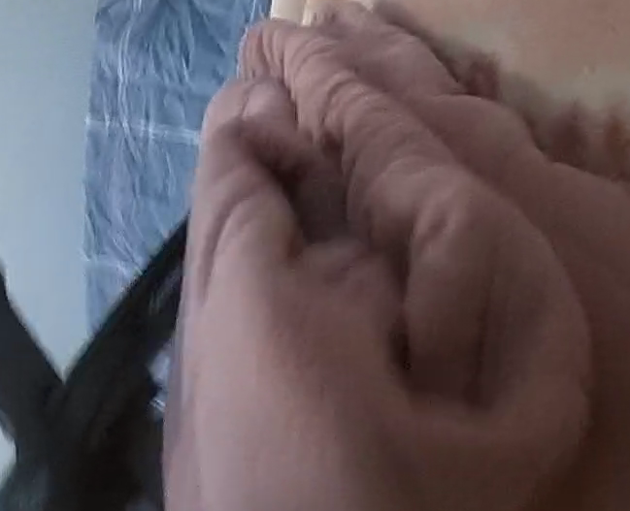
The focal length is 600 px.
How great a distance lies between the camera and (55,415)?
0.168 meters

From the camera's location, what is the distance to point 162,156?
3.742ft

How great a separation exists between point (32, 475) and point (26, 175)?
1.318 m

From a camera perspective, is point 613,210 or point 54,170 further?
point 54,170

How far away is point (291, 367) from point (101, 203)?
49.72 inches

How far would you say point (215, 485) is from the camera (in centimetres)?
8.2

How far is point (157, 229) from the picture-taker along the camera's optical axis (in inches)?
47.14

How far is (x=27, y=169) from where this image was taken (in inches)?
51.12

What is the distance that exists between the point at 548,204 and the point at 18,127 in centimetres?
141.1

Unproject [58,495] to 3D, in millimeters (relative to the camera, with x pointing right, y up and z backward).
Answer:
(-81, -67, -162)

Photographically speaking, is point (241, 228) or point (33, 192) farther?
point (33, 192)

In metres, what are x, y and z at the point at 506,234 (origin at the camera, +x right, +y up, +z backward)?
(0.025, 0.003, -0.076)

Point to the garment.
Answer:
(383,331)

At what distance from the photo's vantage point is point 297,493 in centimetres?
6.7

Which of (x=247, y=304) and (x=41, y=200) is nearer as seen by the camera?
(x=247, y=304)

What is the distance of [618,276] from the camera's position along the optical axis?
3.15 inches

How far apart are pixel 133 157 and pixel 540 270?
118.5 cm

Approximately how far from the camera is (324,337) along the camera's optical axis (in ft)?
0.236
